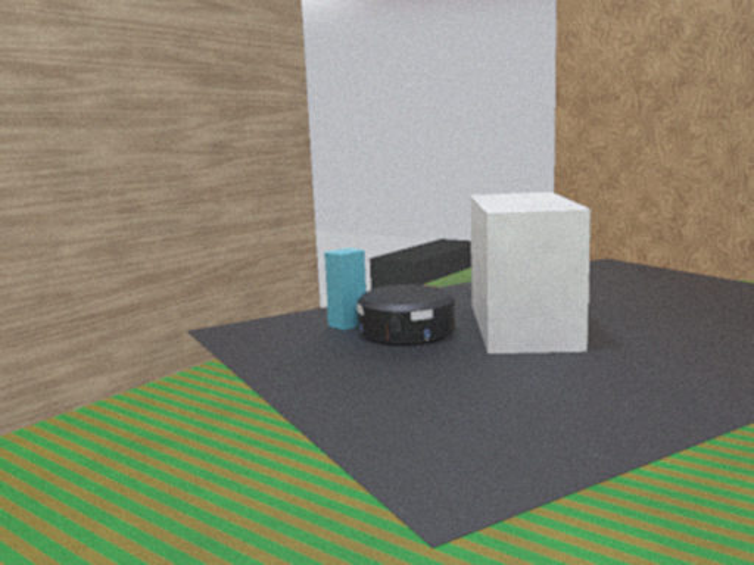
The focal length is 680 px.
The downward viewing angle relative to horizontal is 12 degrees.
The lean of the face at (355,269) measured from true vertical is 0 degrees.
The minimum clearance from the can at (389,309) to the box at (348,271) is 0.5cm.
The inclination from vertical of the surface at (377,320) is 0 degrees.
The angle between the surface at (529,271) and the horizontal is 90 degrees.
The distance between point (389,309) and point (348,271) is 7.1cm.
